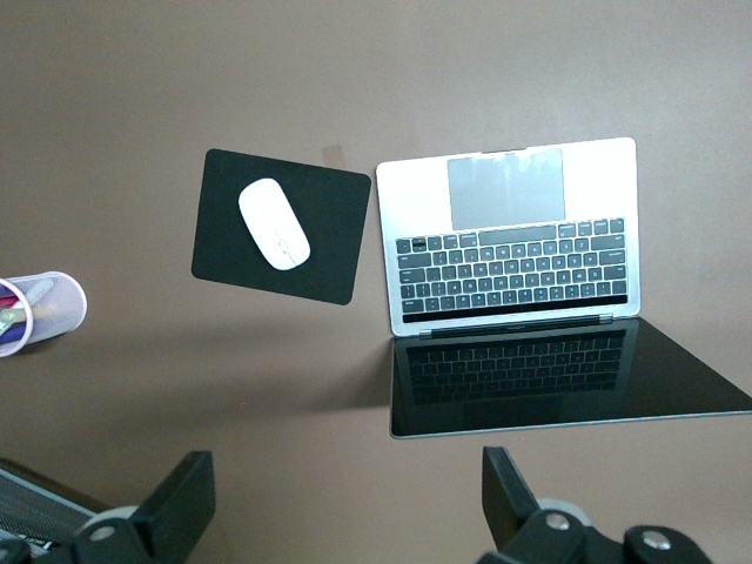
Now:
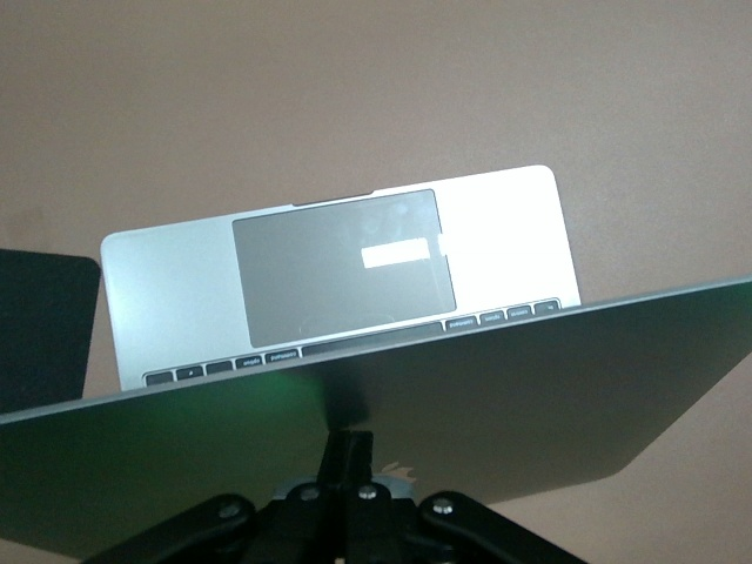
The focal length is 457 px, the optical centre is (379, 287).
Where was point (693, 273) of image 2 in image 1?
[711, 209]
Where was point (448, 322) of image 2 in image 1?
[559, 226]
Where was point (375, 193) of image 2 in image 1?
[527, 149]
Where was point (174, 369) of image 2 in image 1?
[411, 238]
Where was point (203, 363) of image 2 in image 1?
[426, 236]
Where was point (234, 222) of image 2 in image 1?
[448, 161]
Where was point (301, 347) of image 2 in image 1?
[478, 232]
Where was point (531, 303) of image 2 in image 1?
[608, 219]
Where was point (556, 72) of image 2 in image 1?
[650, 75]
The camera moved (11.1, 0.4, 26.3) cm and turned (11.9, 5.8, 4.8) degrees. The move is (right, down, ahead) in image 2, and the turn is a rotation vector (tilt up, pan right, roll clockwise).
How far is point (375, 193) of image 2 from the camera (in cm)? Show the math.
In image 1: (527, 149)
Lens distortion: small
With the camera's turn undone = (527, 149) rotated by (-11.9, -5.8, -4.8) degrees = (465, 241)
Shift in x = 465 - 375 = 90 px
Pixels from centre = 465 - 379 = 86 px
Depth = (focal length * move right - pixels from centre * move ahead) / shift = (457 * 11.1 - 86 * 26.3) / 90 = (5072.7 - 2261.8) / 90 = 2810.9 / 90 = 31.2 cm
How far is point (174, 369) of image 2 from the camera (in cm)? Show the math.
In image 1: (411, 238)
Lens distortion: small
With the camera's turn undone = (411, 238) rotated by (-11.9, -5.8, -4.8) degrees = (364, 333)
Shift in x = 364 - 174 = 190 px
Pixels from centre = 364 - 379 = -15 px
Depth = (focal length * move right - pixels from centre * move ahead) / shift = (457 * 11.1 - (-15) * 26.3) / 190 = (5072.7 - (-394.5)) / 190 = 5467.2 / 190 = 28.8 cm
